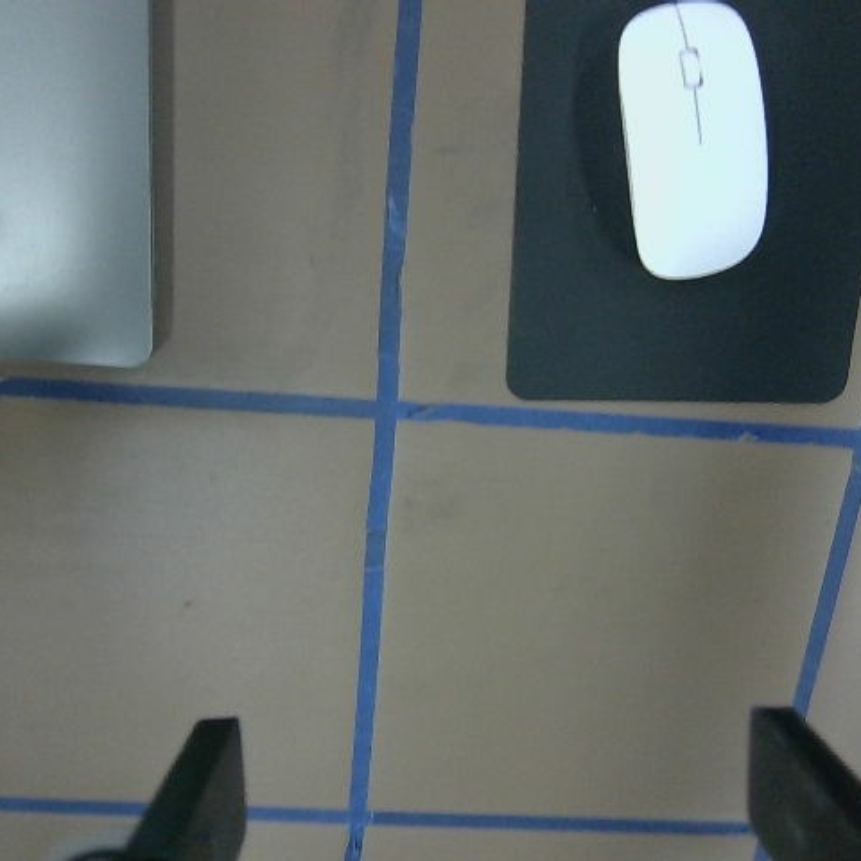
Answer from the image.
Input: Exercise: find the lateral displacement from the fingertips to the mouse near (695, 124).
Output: 9.7 centimetres to the right.
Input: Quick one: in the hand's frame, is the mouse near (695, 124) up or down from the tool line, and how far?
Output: 16.2 centimetres up.
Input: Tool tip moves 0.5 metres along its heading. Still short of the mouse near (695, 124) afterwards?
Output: No.
